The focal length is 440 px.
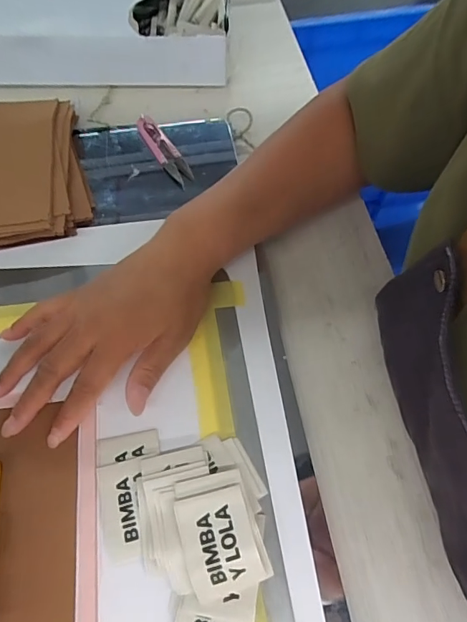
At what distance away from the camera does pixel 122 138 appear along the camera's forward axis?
1.473ft

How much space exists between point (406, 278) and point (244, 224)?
129 mm

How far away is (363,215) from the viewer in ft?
1.395

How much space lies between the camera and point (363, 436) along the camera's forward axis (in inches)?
12.48

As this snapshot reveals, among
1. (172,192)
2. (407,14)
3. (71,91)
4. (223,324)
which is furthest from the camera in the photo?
(407,14)

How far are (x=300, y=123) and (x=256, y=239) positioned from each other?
11.1 cm

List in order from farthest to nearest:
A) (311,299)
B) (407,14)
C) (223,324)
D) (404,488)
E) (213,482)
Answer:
(407,14)
(311,299)
(223,324)
(404,488)
(213,482)

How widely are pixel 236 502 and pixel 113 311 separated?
0.146m

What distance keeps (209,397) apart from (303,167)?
0.648 ft

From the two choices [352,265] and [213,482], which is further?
[352,265]

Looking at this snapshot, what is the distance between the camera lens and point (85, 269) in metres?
0.365

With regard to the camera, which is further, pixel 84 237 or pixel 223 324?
pixel 84 237

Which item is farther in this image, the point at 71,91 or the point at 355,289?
the point at 71,91

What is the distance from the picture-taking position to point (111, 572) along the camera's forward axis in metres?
0.250

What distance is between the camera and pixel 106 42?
0.457 meters

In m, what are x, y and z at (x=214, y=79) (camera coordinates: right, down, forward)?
(-0.022, -0.259, 0.507)

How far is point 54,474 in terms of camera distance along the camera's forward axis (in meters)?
0.279

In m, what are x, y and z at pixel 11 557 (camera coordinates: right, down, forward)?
(-0.136, 0.151, 0.256)

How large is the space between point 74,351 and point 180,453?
0.097 metres

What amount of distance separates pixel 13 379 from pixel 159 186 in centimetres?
22.3

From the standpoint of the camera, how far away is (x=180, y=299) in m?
0.308

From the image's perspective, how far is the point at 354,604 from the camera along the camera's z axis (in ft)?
0.860

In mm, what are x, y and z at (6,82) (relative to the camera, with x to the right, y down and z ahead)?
(-268, -268, 519)
